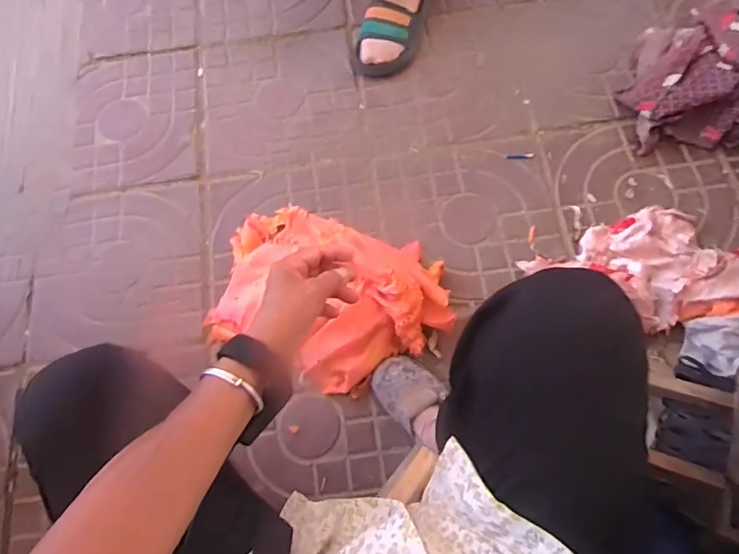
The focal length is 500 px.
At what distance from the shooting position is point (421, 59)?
3.282 ft

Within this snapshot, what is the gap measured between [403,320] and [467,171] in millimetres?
340

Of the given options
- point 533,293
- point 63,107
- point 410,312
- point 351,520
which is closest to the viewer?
point 533,293

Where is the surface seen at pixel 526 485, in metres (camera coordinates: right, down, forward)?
(0.124, 0.165, 0.398)

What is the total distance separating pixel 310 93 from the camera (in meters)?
0.98

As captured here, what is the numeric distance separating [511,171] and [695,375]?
1.445 feet

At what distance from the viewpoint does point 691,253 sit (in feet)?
2.67

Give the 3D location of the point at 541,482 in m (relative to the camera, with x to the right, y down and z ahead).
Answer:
(0.134, 0.161, 0.393)

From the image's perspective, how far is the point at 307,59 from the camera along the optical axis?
1008mm

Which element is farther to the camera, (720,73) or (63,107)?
(63,107)

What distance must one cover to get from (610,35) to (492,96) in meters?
0.29

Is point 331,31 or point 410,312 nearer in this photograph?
point 410,312

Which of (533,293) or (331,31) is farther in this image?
(331,31)

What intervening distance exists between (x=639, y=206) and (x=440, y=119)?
15.28 inches

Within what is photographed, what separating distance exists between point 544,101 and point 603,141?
135 millimetres

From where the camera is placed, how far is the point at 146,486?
0.34 m

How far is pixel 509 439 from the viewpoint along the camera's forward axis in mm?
414

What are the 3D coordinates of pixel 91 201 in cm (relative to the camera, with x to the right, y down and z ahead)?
(-51.6, -14.1, 90.5)

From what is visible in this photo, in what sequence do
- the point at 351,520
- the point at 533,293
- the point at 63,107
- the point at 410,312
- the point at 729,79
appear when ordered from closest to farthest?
the point at 533,293
the point at 351,520
the point at 410,312
the point at 729,79
the point at 63,107

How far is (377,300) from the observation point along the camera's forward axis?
0.74m

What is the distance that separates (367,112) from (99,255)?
1.850ft

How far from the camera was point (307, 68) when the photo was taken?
1000 mm

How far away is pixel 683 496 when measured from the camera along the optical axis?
0.59 metres
